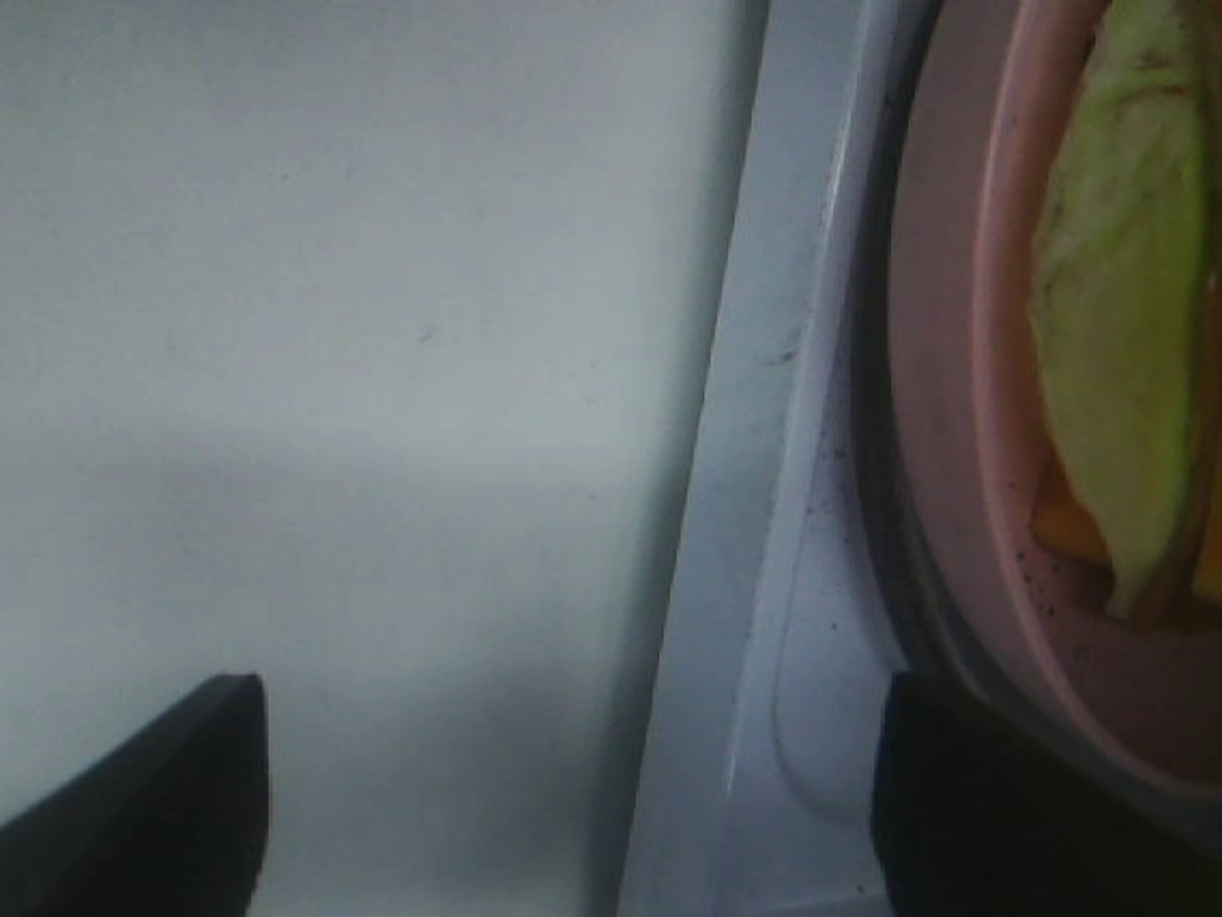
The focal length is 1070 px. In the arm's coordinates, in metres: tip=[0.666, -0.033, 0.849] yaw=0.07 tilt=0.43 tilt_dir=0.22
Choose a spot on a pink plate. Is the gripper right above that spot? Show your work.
Pink plate: at (1167, 703)
Where the gripper would land: (350, 490)
Gap right in the picture ≈ 0.137 m
Gap up in the picture ≈ -0.037 m
Picture right, in the arm's axes = (cos(yaw), sin(yaw)) = (cos(0.07), sin(0.07)) = (0.998, 0.070)
Picture up, in the arm's axes = (-sin(yaw), cos(yaw)) = (-0.070, 0.998)
Move = gap right · picture right + gap up · picture up = 0.137 · (0.998, 0.070) + (-0.037) · (-0.070, 0.998) = (0.139, -0.027) m
New position = tip + move = (0.666, -0.033) + (0.139, -0.027) = (0.805, -0.060) m
Length of the move = √(0.139² + (-0.027)²) = 0.142 m
Lined up (within 0.02 m)? 0.142 ≥ 0.02, so no
